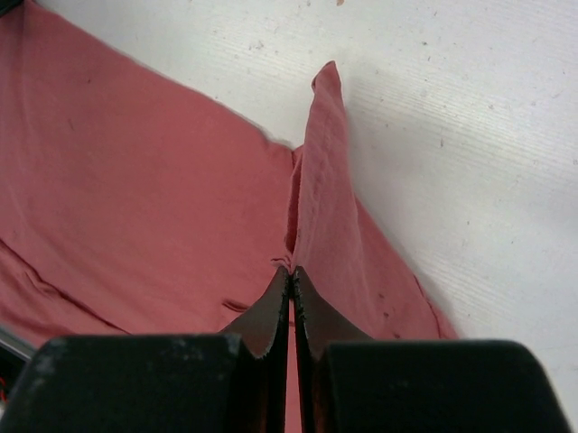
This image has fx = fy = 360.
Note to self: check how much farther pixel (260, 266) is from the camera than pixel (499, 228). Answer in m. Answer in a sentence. My estimate is 0.066 m.
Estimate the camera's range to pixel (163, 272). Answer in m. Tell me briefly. 0.366 m from the camera.
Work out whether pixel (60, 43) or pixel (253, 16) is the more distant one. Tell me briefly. pixel (60, 43)
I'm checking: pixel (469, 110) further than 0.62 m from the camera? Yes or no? No
